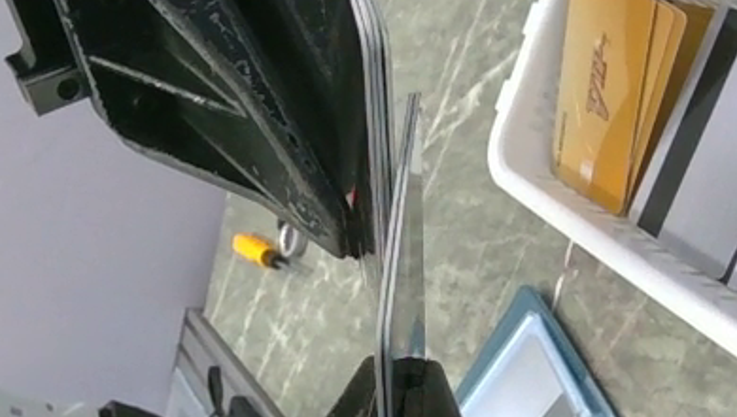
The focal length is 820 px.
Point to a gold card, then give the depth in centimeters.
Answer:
(611, 66), 32.0 centimeters

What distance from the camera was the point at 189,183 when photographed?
0.845 m

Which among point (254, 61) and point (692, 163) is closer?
point (254, 61)

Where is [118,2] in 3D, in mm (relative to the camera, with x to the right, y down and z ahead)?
(-58, -48, 201)

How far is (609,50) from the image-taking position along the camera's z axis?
1.051ft

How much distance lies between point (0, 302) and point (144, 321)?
135 millimetres

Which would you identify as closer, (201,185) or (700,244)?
(700,244)

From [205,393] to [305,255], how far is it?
9.14 inches

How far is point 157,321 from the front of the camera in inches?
34.13

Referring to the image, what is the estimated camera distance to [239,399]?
68.8 cm

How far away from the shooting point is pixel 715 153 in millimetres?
283

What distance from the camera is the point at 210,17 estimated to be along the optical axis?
175mm

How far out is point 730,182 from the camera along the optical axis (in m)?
0.275

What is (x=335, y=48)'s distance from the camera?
183 millimetres

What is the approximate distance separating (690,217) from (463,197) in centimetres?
18.0

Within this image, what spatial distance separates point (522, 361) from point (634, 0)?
16.6cm

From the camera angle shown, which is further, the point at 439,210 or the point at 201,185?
the point at 201,185

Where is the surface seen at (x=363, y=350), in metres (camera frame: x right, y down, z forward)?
(-0.002, 0.092, 0.529)
